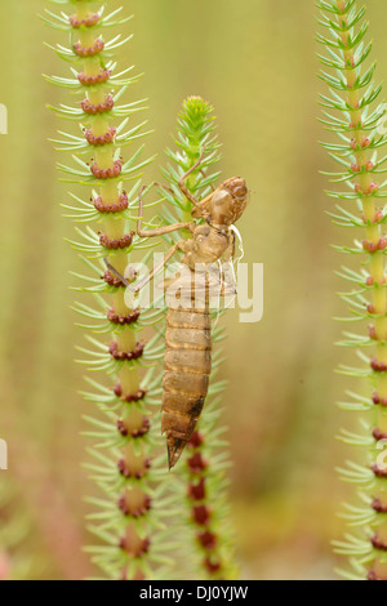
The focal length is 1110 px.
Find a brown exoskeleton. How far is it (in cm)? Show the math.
Position in the image: (187, 313)
Opposite edges: (172, 466), (200, 159)
Size in pixels = √((200 - 172)² + (466 - 159)²) = 308 px
Real size ≈ 4.3 cm
Depth = focal length · real size / size in pixels = 1110 · 4.3 / 308 = 15.5 cm
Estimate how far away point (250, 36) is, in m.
0.208
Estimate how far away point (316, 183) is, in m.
0.223
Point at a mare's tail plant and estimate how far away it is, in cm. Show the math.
Position in the image: (209, 426)
Opposite edges: (190, 97), (213, 576)
Size in pixels = √((213 - 190)² + (576 - 97)²) = 480 px
Real size ≈ 7.1 cm
Depth = focal length · real size / size in pixels = 1110 · 7.1 / 480 = 16.4 cm
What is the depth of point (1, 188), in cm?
20.5
